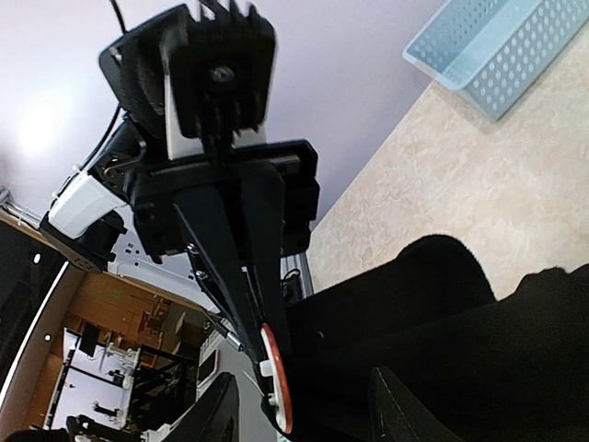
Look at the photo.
Operator: Tell me how the hand must move, in its own frame, to be at the light-blue basket at (518, 41). Use mm. No need to be exact.
Robot: Right by 258 mm; up by 168 mm; forward by 259 mm.
